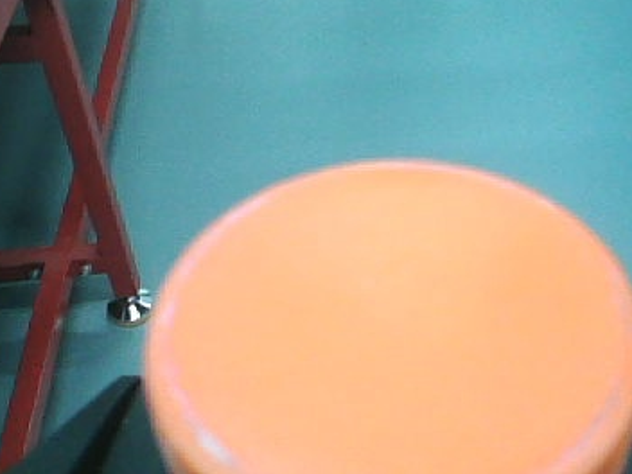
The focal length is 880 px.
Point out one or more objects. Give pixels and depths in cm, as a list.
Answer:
- orange cylinder (395, 327): 8.8 cm

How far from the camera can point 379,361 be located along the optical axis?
0.085 metres

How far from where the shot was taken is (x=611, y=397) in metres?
0.080

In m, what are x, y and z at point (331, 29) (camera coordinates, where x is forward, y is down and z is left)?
(2.364, -0.560, -0.040)

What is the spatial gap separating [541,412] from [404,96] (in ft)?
6.703

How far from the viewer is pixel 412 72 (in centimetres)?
217.4

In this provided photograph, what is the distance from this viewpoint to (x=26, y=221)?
71.10 inches

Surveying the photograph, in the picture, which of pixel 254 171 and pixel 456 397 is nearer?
pixel 456 397

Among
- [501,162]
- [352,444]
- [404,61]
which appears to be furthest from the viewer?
[404,61]

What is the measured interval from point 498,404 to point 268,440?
21mm

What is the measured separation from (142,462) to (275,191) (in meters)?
0.034

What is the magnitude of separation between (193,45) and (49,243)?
0.782 meters

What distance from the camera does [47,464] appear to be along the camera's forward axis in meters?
0.100

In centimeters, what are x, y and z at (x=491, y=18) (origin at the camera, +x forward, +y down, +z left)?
(237.3, -59.9, -47.9)

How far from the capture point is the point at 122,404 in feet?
0.368

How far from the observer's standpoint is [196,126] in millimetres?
2022

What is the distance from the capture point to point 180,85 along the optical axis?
2162 mm
